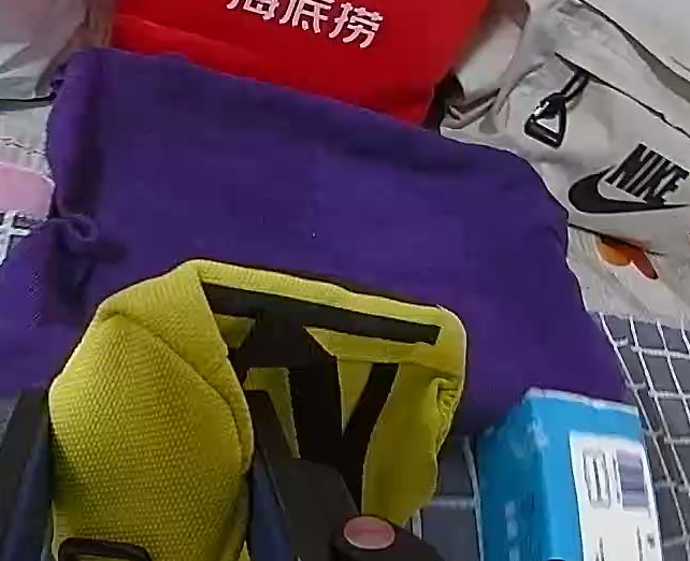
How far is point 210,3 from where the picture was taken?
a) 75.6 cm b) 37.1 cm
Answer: b
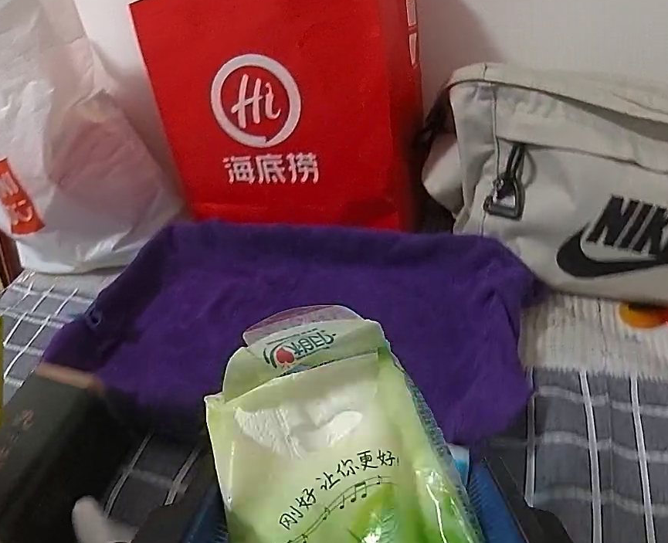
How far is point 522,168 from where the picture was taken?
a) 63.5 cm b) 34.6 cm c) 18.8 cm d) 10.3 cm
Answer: b
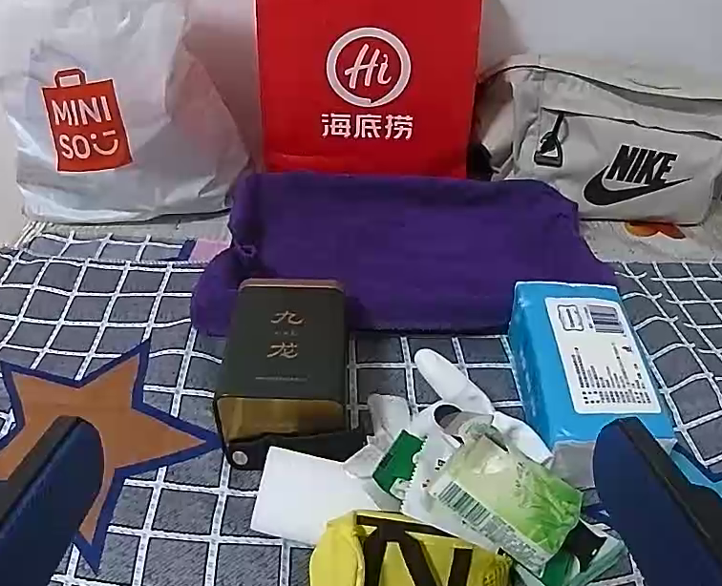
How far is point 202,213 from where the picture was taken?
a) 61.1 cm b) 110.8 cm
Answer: a
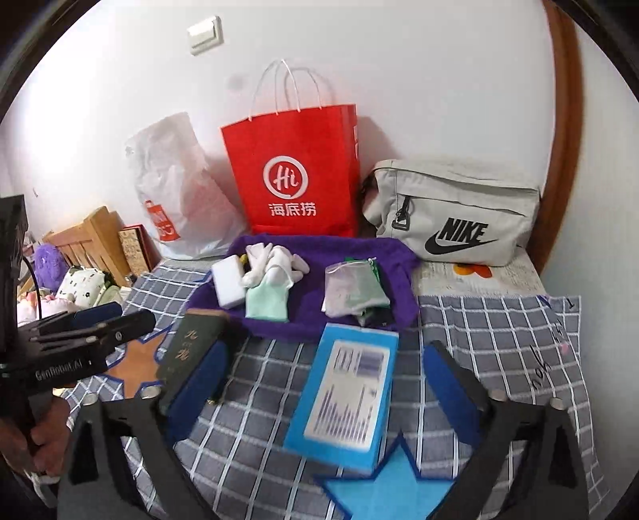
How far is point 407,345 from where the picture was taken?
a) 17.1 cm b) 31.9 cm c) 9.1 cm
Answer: b
